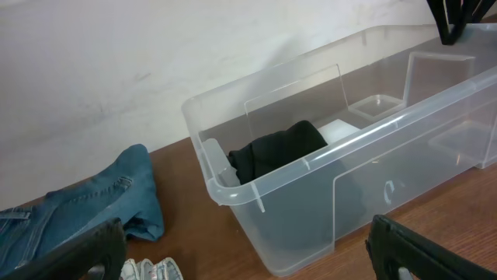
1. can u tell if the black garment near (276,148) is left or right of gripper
right
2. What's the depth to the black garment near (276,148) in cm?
38
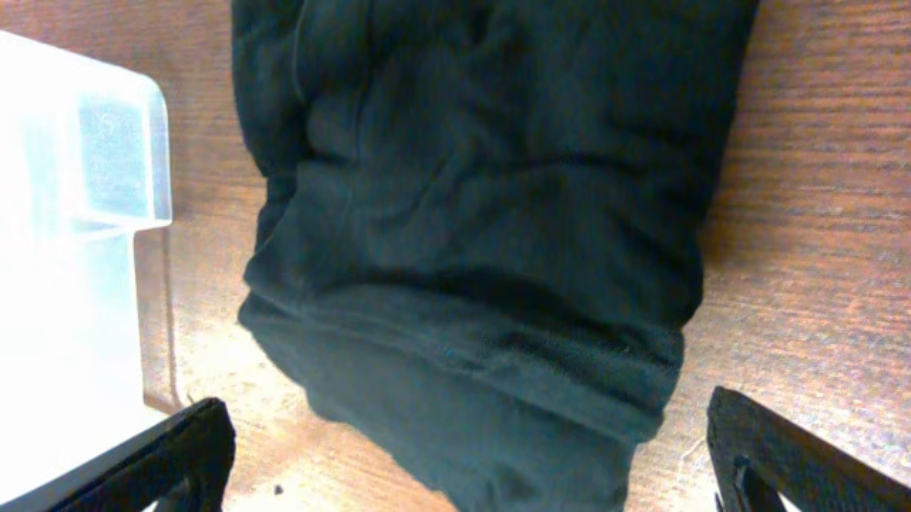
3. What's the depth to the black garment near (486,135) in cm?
13
